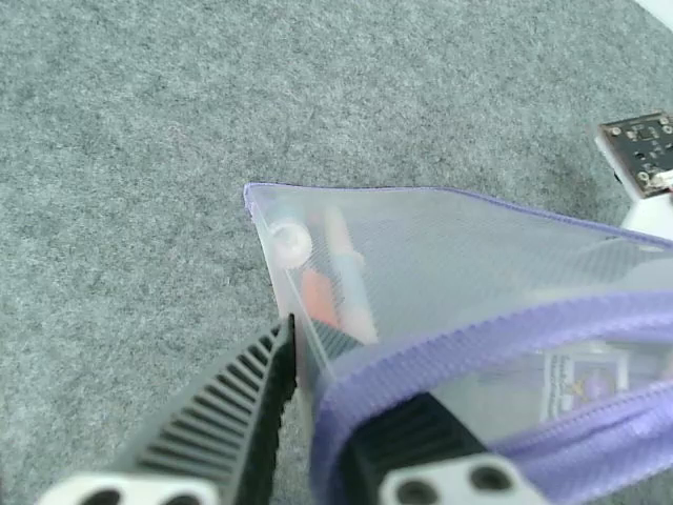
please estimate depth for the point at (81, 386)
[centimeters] around 23.9 cm
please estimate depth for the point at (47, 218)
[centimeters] around 24.5 cm
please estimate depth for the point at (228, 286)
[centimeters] around 26.4 cm
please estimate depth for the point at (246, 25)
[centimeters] around 28.9 cm
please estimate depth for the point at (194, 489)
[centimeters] around 7.0 cm
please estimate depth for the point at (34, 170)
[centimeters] around 24.7 cm
